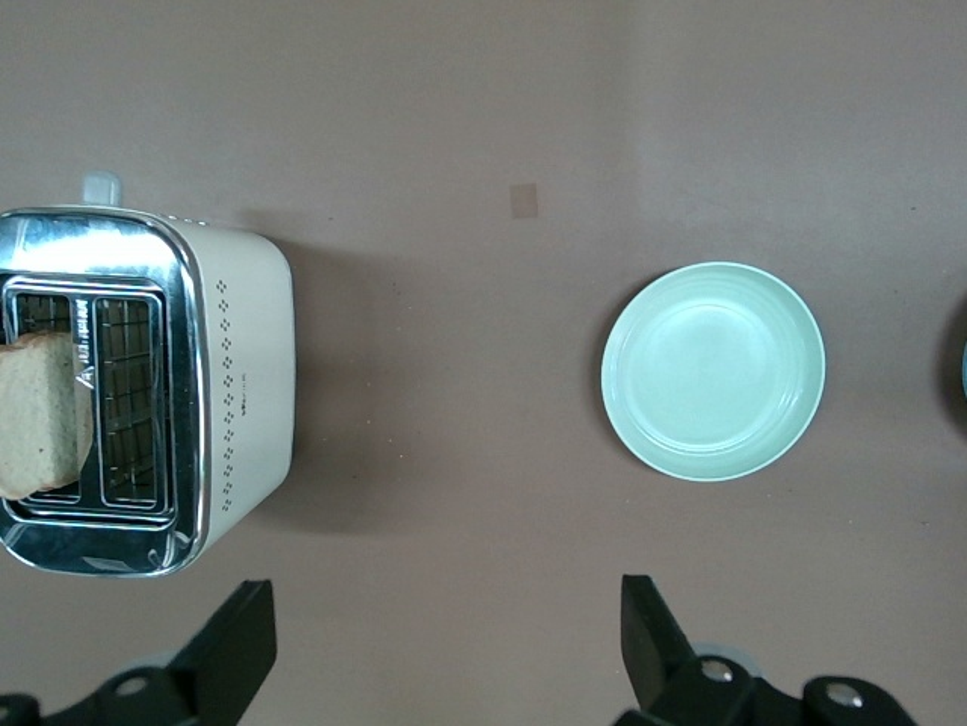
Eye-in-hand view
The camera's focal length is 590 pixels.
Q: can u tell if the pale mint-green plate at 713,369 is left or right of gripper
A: right
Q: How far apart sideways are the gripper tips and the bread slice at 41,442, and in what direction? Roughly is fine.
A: left by 0.28 m
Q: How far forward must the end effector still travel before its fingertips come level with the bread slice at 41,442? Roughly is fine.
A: 0.21 m
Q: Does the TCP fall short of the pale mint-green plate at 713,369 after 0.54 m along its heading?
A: no
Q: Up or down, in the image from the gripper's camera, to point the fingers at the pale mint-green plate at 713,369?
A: up
